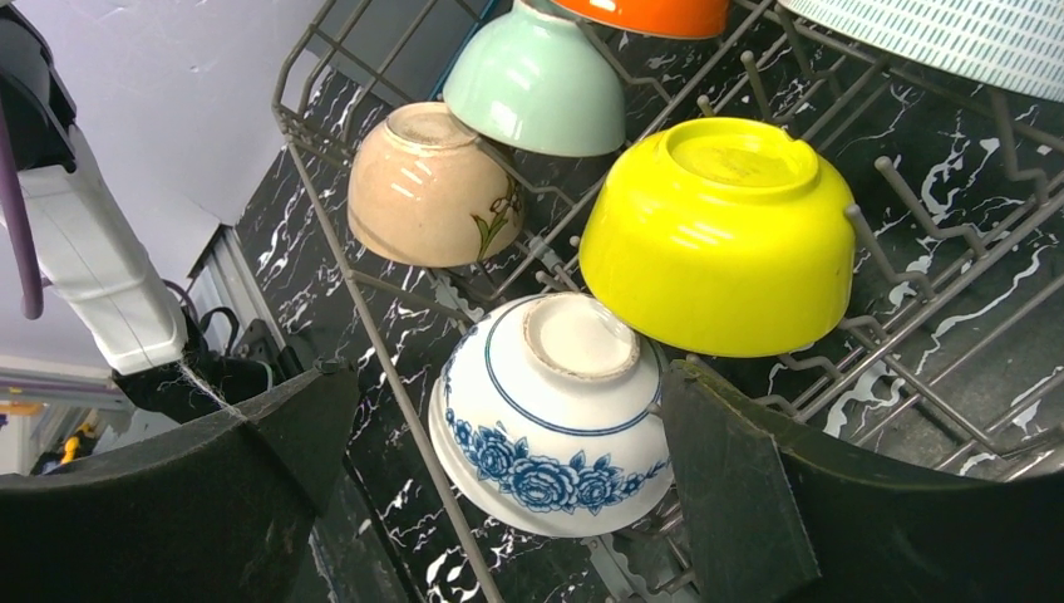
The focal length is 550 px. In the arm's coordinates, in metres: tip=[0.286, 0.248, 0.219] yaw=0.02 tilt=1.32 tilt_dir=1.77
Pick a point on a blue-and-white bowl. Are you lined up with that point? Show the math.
Blue-and-white bowl: at (548, 434)
Where the gripper would land, going straight down: (625, 413)
Offset right in the image: about -0.023 m
Offset up in the image: about -0.008 m
Image right, in the arm's axes = (cos(yaw), sin(yaw)) = (cos(0.02), sin(0.02)) = (1.000, 0.020)
Image up, in the arm's axes = (-sin(yaw), cos(yaw)) = (-0.020, 1.000)
Move = offset right * image right + offset up * image up = -0.023 * (1.000, 0.020) + (-0.008) * (-0.020, 1.000) = (-0.023, -0.008) m
New position = tip + move = (0.286, 0.248) + (-0.023, -0.008) = (0.263, 0.240) m
Distance to move = sqrt((-0.023)^2 + (-0.008)^2) = 0.024 m
Lined up (within 0.02 m)? 0.024 >= 0.02, so no
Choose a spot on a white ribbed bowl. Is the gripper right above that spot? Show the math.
White ribbed bowl: at (991, 40)
Where the gripper would land, going straight down: (625, 413)
Offset right in the image: about 0.134 m
Offset up in the image: about 0.090 m
Image right, in the arm's axes = (cos(yaw), sin(yaw)) = (cos(0.02), sin(0.02)) = (1.000, 0.020)
Image up, in the arm's axes = (-sin(yaw), cos(yaw)) = (-0.020, 1.000)
Move = offset right * image right + offset up * image up = 0.134 * (1.000, 0.020) + 0.090 * (-0.020, 1.000) = (0.132, 0.093) m
New position = tip + move = (0.286, 0.248) + (0.132, 0.093) = (0.418, 0.341) m
Distance to move = sqrt(0.132^2 + 0.093^2) = 0.161 m
Lined up (within 0.02 m)? 0.161 >= 0.02, so no
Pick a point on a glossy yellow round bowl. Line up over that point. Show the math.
Glossy yellow round bowl: at (718, 241)
Where the gripper would land, going straight down: (625, 413)
Offset right in the image: about 0.049 m
Offset up in the image: about 0.049 m
Image right, in the arm's axes = (cos(yaw), sin(yaw)) = (cos(0.02), sin(0.02)) = (1.000, 0.020)
Image up, in the arm's axes = (-sin(yaw), cos(yaw)) = (-0.020, 1.000)
Move = offset right * image right + offset up * image up = 0.049 * (1.000, 0.020) + 0.049 * (-0.020, 1.000) = (0.048, 0.050) m
New position = tip + move = (0.286, 0.248) + (0.048, 0.050) = (0.334, 0.298) m
Distance to move = sqrt(0.048^2 + 0.050^2) = 0.069 m
Lined up already (within 0.02 m)? 0.069 >= 0.02, so no
